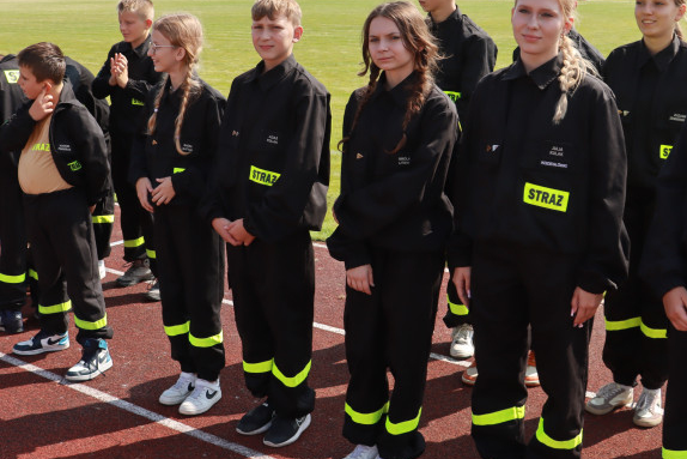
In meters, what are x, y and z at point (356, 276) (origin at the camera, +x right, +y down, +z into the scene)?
(0.06, 0.21, 4.03)

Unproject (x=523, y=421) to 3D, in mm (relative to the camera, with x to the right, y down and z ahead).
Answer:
(895, 954, 4480)

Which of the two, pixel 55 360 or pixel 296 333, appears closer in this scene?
pixel 296 333

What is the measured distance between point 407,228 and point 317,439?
1.41 meters

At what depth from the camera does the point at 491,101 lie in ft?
12.2

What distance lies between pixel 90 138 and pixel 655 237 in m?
3.35

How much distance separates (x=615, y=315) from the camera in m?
4.93

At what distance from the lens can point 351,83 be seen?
18056 mm

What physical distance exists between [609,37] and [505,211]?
24.8 meters

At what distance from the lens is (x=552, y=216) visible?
356 centimetres

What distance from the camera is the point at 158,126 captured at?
4.91 m

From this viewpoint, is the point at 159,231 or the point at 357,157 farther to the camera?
the point at 159,231

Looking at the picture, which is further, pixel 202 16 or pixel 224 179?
pixel 202 16

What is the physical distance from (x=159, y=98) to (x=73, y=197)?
3.13ft

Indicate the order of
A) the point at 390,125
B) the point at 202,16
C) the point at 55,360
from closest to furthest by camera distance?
the point at 390,125
the point at 55,360
the point at 202,16

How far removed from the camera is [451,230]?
4.02 meters

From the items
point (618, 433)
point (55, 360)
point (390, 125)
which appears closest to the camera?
point (390, 125)

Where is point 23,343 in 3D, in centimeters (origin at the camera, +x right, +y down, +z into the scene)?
(-213, 76, 580)

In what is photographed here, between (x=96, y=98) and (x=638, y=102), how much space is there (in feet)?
12.7

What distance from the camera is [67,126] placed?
532cm

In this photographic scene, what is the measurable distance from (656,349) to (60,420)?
328 centimetres

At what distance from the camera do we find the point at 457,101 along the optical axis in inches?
212

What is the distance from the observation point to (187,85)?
15.8 ft
